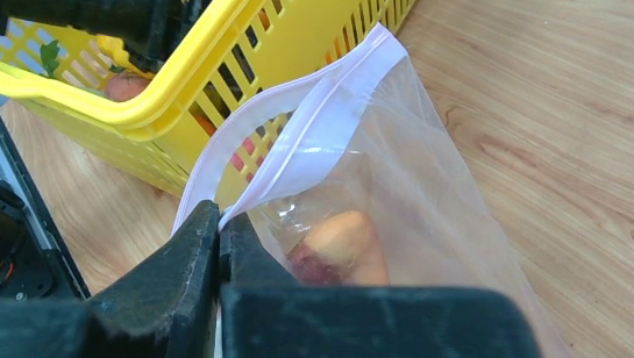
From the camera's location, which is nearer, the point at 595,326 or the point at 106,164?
the point at 595,326

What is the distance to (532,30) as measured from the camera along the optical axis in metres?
0.502

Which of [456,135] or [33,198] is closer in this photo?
[456,135]

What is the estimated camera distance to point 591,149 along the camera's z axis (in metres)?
0.428

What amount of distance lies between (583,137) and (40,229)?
53.9 centimetres

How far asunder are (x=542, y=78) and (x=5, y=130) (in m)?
0.664

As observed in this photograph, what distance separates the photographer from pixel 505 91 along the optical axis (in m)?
0.475

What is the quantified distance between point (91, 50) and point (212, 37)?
1.061ft

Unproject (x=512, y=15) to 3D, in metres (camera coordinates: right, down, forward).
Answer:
(0.190, -0.162, 0.518)

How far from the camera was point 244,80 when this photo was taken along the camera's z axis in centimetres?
30.2

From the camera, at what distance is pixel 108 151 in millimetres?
418

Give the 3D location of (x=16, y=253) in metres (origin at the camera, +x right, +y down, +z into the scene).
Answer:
(-0.328, 0.083, 0.505)

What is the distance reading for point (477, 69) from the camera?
495 mm

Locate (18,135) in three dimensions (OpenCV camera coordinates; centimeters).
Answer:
(-41.1, -5.9, 63.1)

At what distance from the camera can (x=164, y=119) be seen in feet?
0.813

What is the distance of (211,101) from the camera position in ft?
0.940

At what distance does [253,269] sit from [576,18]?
503 millimetres

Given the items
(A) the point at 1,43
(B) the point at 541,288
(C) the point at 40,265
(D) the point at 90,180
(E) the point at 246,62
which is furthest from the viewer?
(D) the point at 90,180

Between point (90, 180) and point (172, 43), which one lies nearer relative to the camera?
point (172, 43)

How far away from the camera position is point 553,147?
1.435 feet

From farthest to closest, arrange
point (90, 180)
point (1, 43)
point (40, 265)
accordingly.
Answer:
point (90, 180) → point (40, 265) → point (1, 43)

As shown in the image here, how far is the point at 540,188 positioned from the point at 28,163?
1.883ft

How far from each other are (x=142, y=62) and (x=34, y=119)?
1.178 feet
